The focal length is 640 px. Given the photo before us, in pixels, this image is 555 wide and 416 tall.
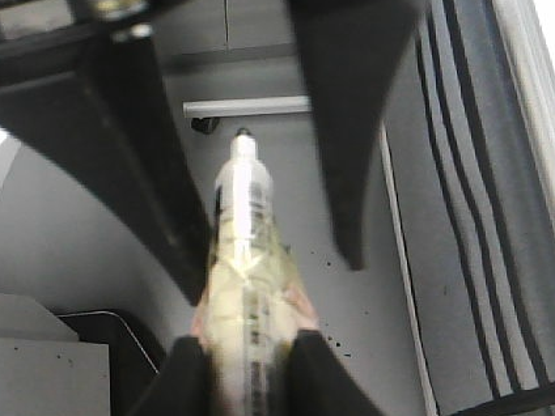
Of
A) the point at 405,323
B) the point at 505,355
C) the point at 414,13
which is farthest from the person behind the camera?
the point at 405,323

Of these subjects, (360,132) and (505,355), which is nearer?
(360,132)

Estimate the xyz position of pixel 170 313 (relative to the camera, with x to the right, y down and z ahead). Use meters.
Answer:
(-0.194, 0.191, 1.154)

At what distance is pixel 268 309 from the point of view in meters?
0.113

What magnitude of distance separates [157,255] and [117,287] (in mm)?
1068

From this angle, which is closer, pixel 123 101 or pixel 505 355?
pixel 123 101

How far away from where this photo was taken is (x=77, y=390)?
0.809 m

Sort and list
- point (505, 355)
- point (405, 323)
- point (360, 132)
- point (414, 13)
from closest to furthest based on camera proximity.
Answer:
point (414, 13) < point (360, 132) < point (505, 355) < point (405, 323)

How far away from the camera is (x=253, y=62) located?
4.228ft

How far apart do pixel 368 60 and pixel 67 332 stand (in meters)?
0.933

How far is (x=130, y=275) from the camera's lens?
117.8 cm

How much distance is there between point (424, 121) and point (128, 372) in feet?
2.032

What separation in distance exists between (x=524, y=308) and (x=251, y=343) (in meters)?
0.382

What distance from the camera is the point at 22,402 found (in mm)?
676

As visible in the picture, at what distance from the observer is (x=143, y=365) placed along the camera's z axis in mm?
1000

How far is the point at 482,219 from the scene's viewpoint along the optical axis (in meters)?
0.494

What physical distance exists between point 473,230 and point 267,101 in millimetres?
783

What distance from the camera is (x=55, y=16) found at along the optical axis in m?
0.100

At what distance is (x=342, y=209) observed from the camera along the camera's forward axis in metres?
0.140

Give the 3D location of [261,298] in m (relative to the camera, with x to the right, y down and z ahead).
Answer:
(-0.003, 0.016, 0.114)

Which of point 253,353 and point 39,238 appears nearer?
point 253,353

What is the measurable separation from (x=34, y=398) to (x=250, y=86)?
2.534 feet

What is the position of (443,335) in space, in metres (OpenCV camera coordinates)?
(0.154, 0.119, 0.608)
